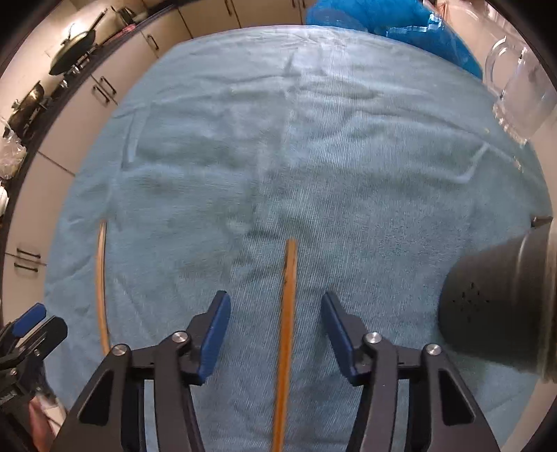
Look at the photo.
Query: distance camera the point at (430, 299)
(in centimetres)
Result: around 11.1 centimetres
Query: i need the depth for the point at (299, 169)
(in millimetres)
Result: around 146 millimetres
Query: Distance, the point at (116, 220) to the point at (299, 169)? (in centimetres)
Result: around 17.2 centimetres
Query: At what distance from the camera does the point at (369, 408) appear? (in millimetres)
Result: around 44 millimetres
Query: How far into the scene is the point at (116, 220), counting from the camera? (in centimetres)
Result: around 16.3 centimetres
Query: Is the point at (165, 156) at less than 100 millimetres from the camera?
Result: no
